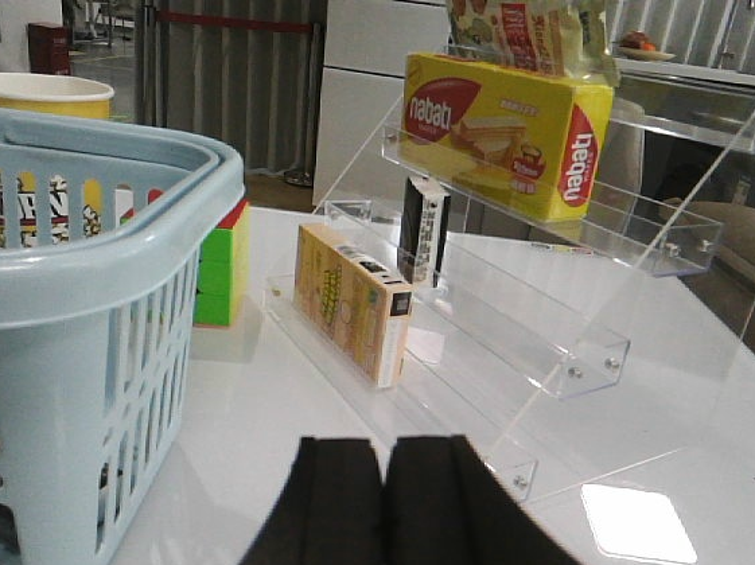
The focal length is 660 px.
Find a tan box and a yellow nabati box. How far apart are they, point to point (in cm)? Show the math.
Tan box: at (350, 295), depth ≈ 51.5 cm
Yellow nabati box: at (505, 133), depth ≈ 47.5 cm
Gap in the image plane ≈ 16.0 cm
Depth gap = 51.5 - 47.5 = 4.0 cm
Distance = √(gap in the image plane² + depth gap²) = √(16.0² + 4.0²) = 16.5 cm
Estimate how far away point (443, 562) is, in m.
0.08
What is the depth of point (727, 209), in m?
0.40
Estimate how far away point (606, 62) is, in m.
0.48
